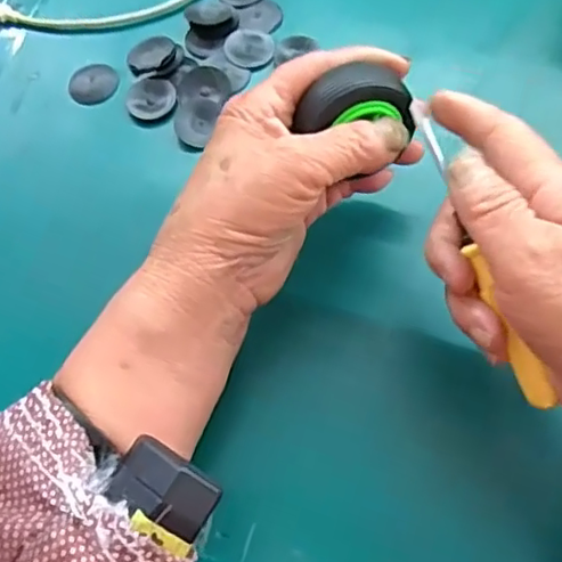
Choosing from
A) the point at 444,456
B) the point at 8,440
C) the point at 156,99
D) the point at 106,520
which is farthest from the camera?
the point at 156,99

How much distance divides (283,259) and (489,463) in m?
0.124

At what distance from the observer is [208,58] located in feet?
1.232

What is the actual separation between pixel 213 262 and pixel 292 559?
11.9 centimetres

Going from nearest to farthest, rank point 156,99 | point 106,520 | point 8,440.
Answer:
point 106,520 < point 8,440 < point 156,99

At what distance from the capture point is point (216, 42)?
382 mm

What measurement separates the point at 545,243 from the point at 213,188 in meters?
0.116

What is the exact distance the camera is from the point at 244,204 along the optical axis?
245 mm

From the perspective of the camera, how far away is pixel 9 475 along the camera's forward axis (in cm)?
22.2

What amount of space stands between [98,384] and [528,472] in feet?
0.589

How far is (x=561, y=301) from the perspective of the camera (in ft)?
0.679

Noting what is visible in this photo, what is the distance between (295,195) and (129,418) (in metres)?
0.100

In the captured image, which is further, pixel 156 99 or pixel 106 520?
pixel 156 99

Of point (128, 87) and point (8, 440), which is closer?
point (8, 440)

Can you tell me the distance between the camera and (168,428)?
0.832 ft

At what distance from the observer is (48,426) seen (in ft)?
0.756

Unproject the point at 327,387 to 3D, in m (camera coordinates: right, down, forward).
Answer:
(0.021, 0.047, 0.305)

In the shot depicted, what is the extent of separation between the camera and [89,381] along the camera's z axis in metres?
0.246

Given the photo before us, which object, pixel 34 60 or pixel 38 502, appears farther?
pixel 34 60

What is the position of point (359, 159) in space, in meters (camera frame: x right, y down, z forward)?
(0.030, -0.047, 0.259)

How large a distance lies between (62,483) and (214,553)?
0.080 m

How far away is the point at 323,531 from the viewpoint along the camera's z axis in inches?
10.73

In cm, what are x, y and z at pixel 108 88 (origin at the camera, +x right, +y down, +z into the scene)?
(-9.6, -10.7, 37.4)
